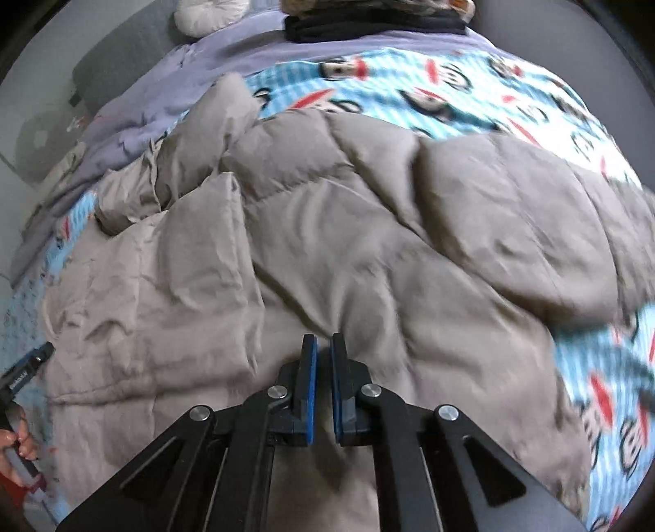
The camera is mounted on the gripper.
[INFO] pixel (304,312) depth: 4 in
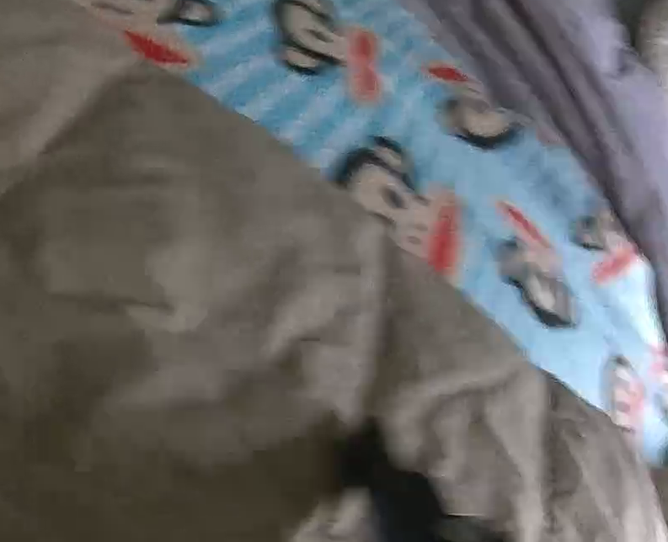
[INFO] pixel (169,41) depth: 6 in
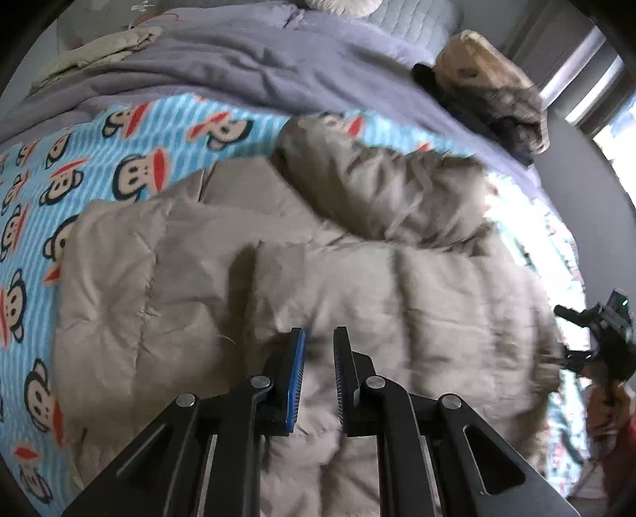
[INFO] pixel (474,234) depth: 9 in
